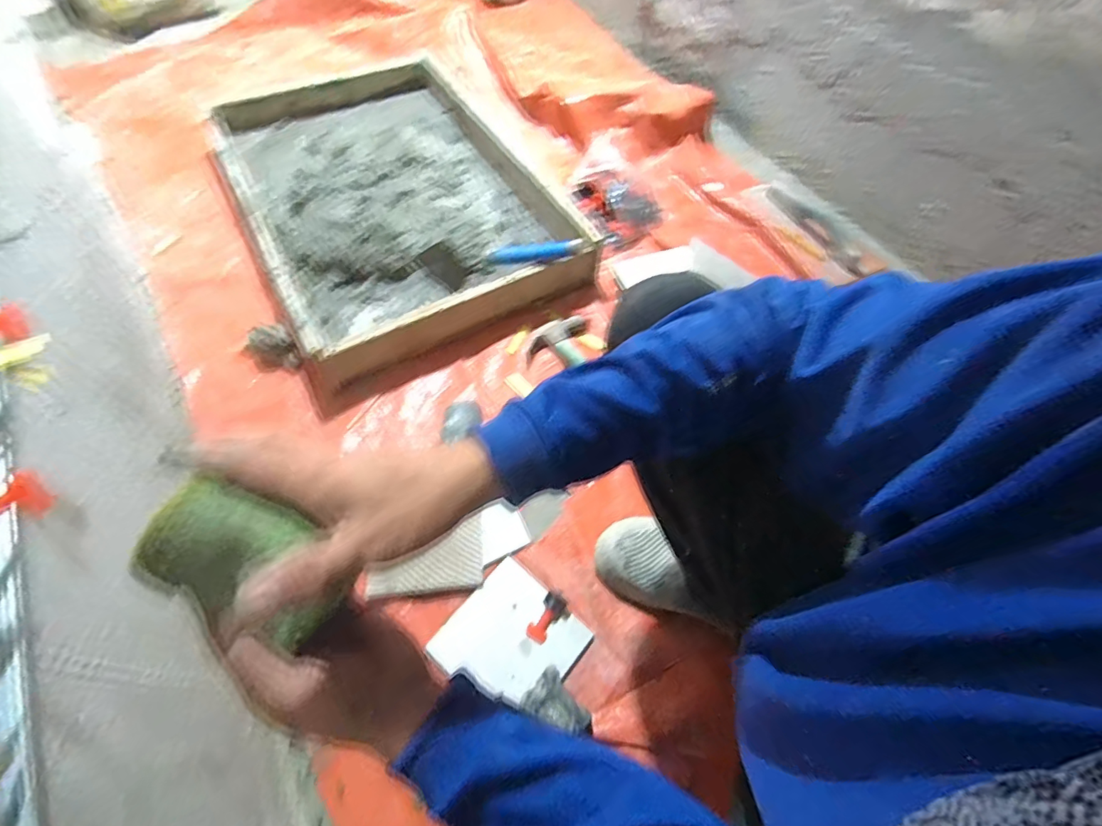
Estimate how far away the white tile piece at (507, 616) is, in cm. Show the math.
Opposite edges: (538, 580), (449, 677)
Actual span ≈ 16.2 cm
Span in the image = √((538 - 449)² + (677 - 580)²) = 132 px
Focal length ≈ 490 px
Distance from the camera = focal length · actual span / span in the image = 490 · 16.2 / 132 = 60.1 cm
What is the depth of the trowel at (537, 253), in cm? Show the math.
Opposite edges: (420, 253), (592, 249)
Actual span ≈ 29.9 cm
Span in the image = √((592 - 420)² + (253 - 249)²) = 172 px
Distance from the camera = focal length · actual span / span in the image = 490 · 29.9 / 172 = 85.2 cm
